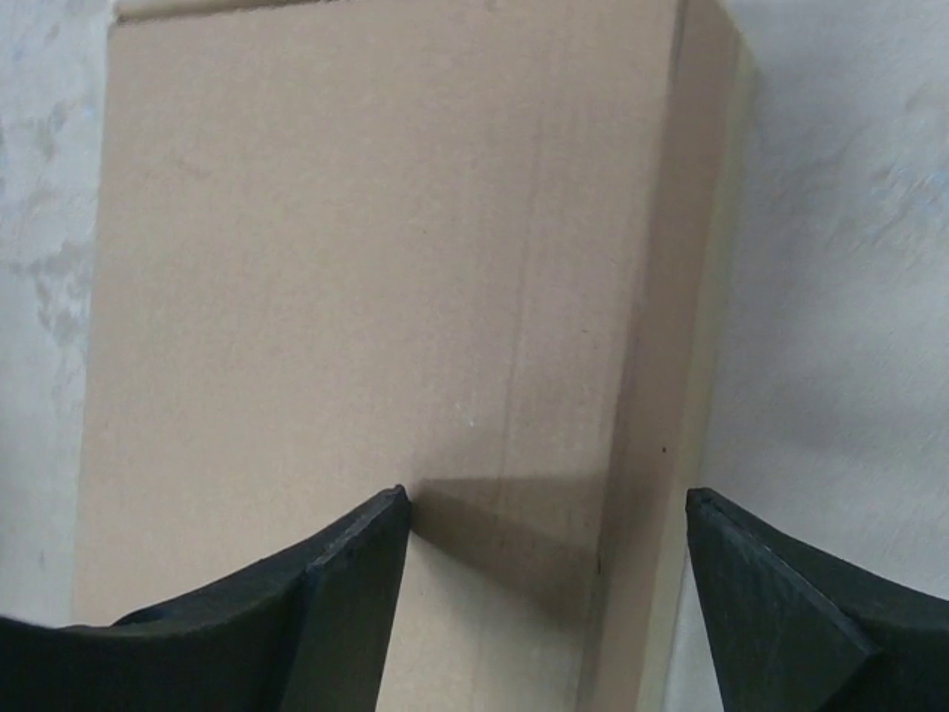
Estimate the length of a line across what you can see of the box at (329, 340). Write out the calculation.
Actual size ≈ 18.3 cm
Endpoints: (90, 325), (710, 365)
Apparent size = sqrt((710 - 90)^2 + (365 - 325)^2) = 621 px
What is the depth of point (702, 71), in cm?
13.1
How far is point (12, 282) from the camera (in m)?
0.333
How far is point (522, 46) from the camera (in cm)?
13.2
